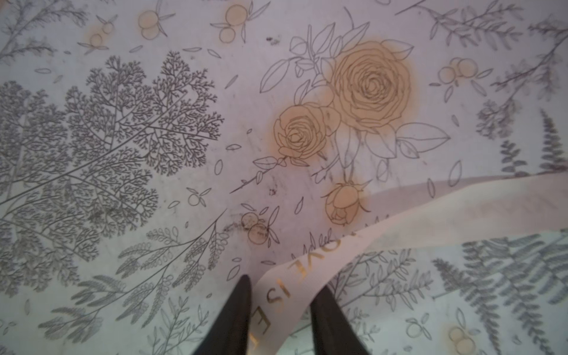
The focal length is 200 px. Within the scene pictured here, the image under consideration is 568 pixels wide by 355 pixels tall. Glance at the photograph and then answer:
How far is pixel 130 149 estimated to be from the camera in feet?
0.346

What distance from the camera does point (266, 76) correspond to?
4.08 inches

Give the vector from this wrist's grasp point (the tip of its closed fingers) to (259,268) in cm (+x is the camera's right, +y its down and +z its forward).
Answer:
(-0.9, -0.6, 0.5)

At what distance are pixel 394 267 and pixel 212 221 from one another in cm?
9.2

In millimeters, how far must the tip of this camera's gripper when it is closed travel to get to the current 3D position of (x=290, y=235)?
23

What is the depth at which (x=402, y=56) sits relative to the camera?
0.101 metres

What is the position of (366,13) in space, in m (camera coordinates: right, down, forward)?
(0.044, -0.077, 0.102)

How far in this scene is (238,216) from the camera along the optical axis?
10.1 cm

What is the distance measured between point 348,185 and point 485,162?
0.220 ft

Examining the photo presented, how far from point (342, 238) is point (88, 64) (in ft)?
0.527

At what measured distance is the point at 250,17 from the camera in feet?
0.345

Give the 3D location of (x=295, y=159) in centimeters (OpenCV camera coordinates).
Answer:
(0.7, -0.6, 10.1)

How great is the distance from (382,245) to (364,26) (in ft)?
0.342

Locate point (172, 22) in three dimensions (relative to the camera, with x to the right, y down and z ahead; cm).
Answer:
(-5.8, -7.6, 10.7)

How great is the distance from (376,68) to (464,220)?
8.2 cm

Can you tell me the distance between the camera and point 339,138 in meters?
0.100

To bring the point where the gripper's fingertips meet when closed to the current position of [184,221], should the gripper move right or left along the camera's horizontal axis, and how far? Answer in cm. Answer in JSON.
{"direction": "left", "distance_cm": 4.8}

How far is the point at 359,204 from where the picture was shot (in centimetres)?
9.9

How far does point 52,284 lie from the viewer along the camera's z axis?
0.343 ft

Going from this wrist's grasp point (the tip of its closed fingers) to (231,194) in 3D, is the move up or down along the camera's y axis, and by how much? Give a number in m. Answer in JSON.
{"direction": "up", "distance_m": 0.040}

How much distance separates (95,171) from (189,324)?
8.9cm

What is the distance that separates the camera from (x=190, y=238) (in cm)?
10.2
